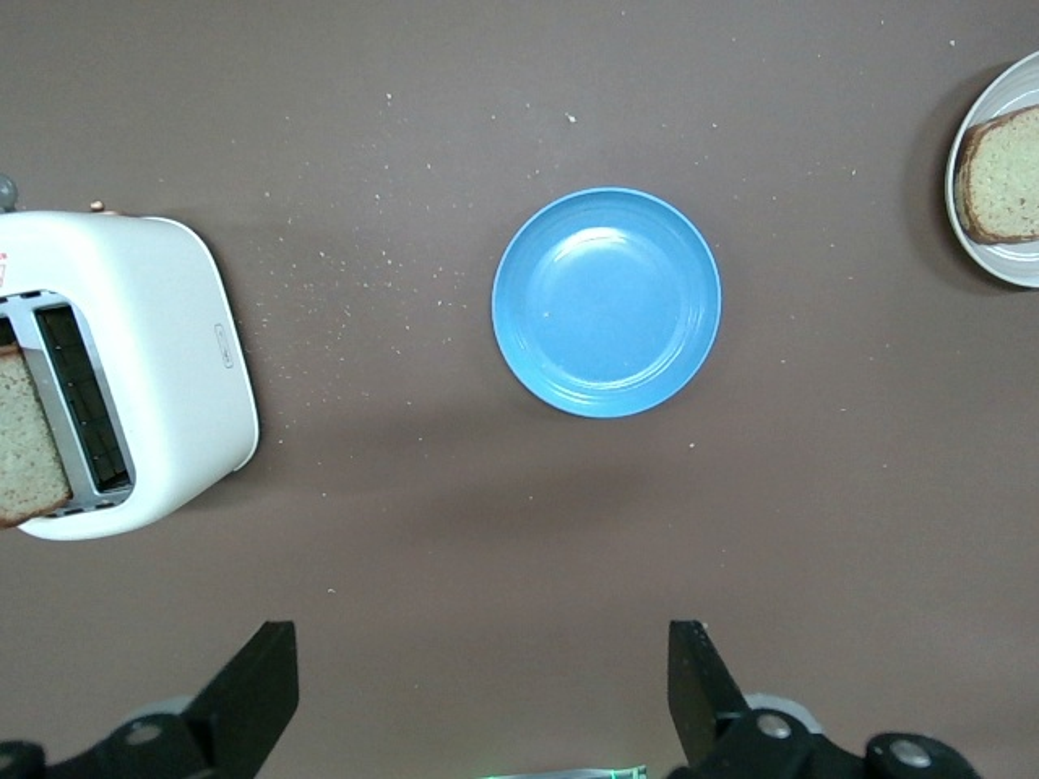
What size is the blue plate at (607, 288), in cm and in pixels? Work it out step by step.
Physical size ≈ 19.5 cm
Edge pixels: (606, 189), (606, 416)
Size in the image = 416 - 189 = 227 px
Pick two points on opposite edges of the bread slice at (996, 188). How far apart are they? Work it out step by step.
Physical size ≈ 10.2 cm
Edge pixels: (996, 119), (996, 242)
Size in the image = 242 - 119 = 123 px
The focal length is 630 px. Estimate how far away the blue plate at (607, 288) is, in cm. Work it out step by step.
Distance = focal length × physical size / size in the image = 630 × 19.5 / 227 = 54.1 cm
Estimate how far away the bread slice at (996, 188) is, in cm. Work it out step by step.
Distance = focal length × physical size / size in the image = 630 × 10.2 / 123 = 52.2 cm
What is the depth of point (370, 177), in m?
0.539
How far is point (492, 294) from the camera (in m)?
0.563
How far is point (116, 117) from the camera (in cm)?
52.5
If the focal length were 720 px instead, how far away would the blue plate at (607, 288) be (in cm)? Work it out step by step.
Distance = focal length × physical size / size in the image = 720 × 19.5 / 227 = 61.9 cm
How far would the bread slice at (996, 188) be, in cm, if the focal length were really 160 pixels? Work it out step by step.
Distance = focal length × physical size / size in the image = 160 × 10.2 / 123 = 13.3 cm
